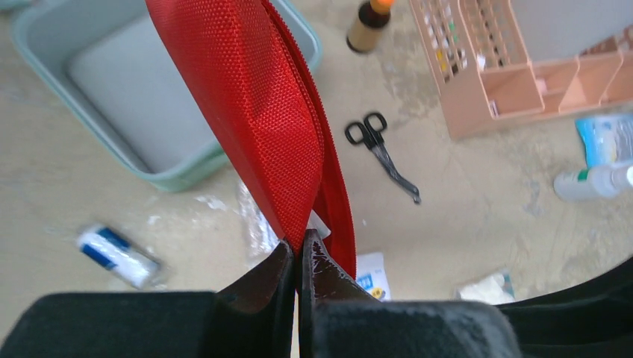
Q: If I'm looking through this camera, how far away is the point at (71, 48) (centimetres)?
A: approximately 36.8 centimetres
Q: Note to self: check how much farther the point at (495, 153) is from the camera than the point at (0, 180). In centimetres, please.
A: approximately 13.4 centimetres
Q: From this vantage point, how far off is the point at (330, 295) (centimetres)?
A: approximately 7.8 centimetres
Q: Estimate the camera's range to the point at (295, 277). In centimetres, please.
A: approximately 10.2 centimetres
